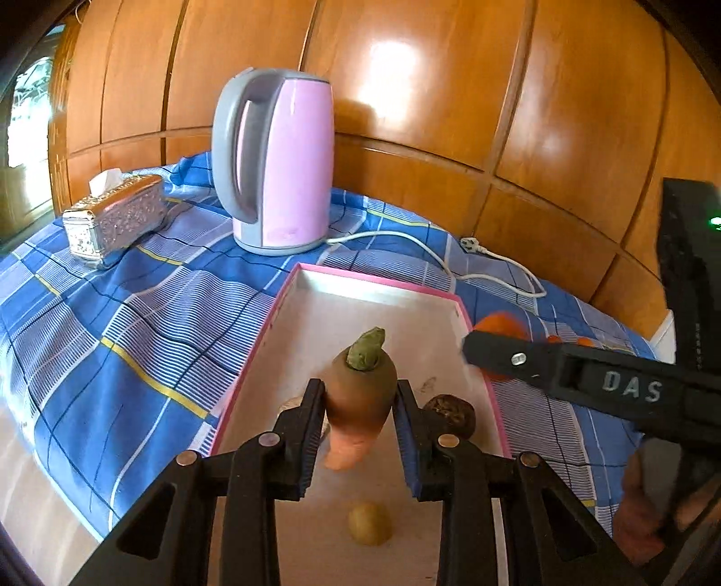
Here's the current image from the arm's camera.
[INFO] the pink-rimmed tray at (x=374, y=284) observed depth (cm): 29
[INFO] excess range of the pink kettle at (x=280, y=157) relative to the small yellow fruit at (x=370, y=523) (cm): 15
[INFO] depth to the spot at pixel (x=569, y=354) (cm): 6
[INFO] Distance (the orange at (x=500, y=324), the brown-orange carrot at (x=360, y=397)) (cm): 9
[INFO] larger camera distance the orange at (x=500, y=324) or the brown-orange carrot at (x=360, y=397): orange
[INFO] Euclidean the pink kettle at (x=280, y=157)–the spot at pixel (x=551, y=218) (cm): 50
